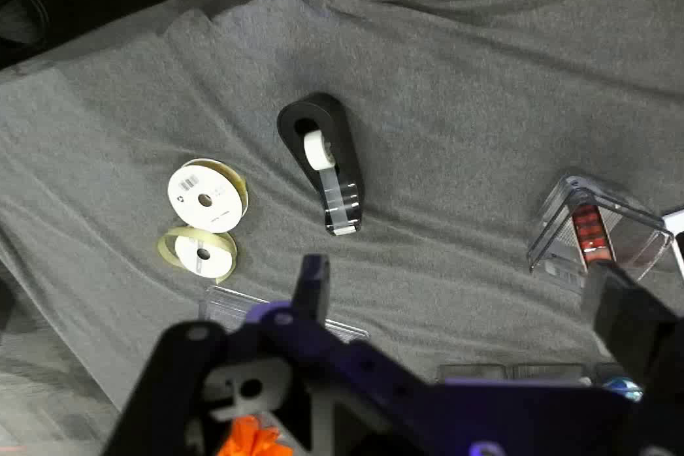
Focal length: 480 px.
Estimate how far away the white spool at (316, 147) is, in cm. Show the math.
Real span: about 4.2 cm
Endpoints: (311, 132), (324, 169)
Span in pixels = sqrt((324 - 311)^2 + (169 - 132)^2) = 39 px
Depth = focal length * real span / span in pixels = 480 * 4.2 / 39 = 51.7 cm
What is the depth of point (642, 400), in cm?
8.0
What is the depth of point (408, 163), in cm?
56.2
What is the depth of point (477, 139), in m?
0.532
